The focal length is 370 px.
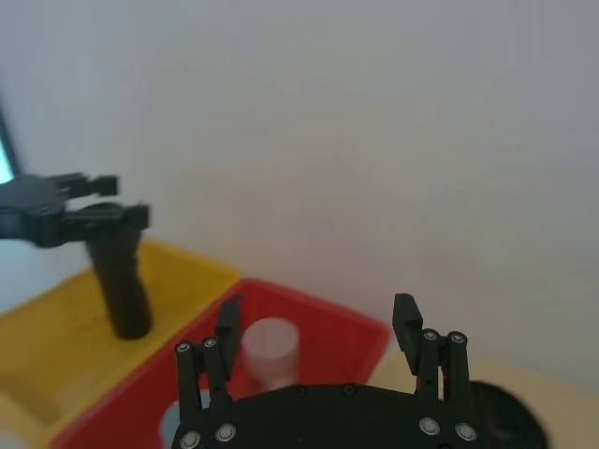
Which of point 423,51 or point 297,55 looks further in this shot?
point 297,55

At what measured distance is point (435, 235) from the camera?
384 millimetres

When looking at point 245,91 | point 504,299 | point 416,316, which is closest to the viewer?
point 416,316

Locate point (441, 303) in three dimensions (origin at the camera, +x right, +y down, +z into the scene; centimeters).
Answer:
(15.8, 8.9, 41.1)

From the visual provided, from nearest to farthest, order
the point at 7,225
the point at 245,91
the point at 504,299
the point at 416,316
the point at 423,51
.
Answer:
the point at 416,316, the point at 7,225, the point at 423,51, the point at 504,299, the point at 245,91

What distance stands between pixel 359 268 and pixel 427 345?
0.305 m

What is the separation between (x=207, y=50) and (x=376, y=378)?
0.397 meters

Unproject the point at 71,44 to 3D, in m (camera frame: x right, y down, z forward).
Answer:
(-0.340, -0.268, 0.544)

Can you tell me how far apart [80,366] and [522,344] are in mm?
473

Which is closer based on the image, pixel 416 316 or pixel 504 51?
pixel 416 316

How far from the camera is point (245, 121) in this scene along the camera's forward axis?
44.4 cm

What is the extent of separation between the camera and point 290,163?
436mm

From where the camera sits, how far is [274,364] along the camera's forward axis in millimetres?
313

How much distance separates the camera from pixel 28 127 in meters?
0.678

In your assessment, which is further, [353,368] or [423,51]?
[353,368]

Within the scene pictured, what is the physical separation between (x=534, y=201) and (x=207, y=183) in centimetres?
38.6

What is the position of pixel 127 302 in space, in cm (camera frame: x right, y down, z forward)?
(-19.0, 8.7, 40.6)

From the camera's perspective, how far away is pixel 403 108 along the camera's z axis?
35.2cm

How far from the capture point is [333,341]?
39.3cm

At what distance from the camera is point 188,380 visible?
0.132 m

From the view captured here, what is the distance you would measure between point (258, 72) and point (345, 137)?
4.89 inches

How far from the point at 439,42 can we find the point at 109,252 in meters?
0.365

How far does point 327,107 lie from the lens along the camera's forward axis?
0.388 m
